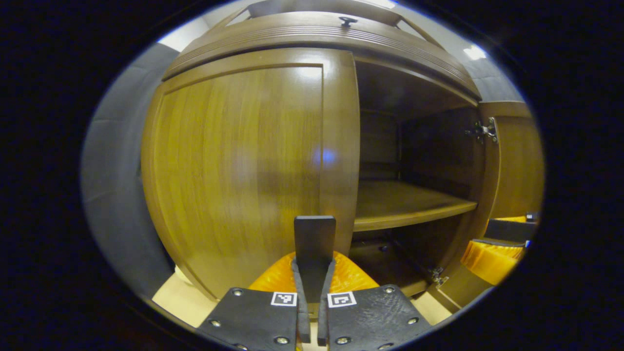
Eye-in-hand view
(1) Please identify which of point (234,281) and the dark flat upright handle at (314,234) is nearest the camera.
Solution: the dark flat upright handle at (314,234)
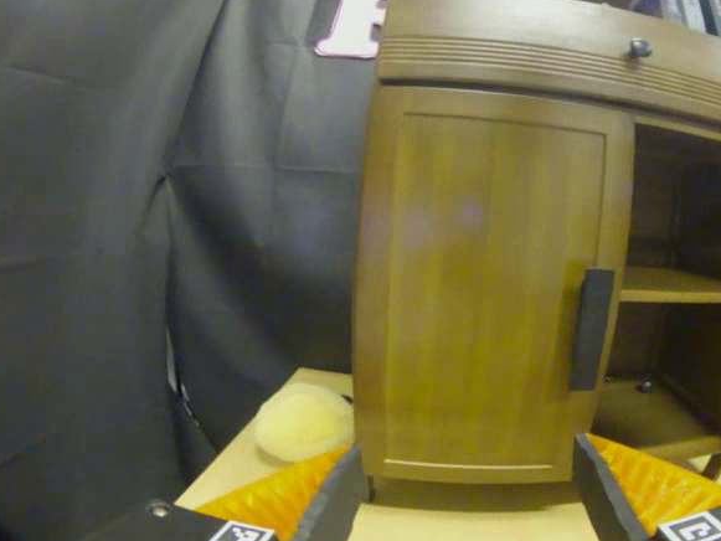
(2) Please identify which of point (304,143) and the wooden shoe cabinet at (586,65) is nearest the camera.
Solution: the wooden shoe cabinet at (586,65)
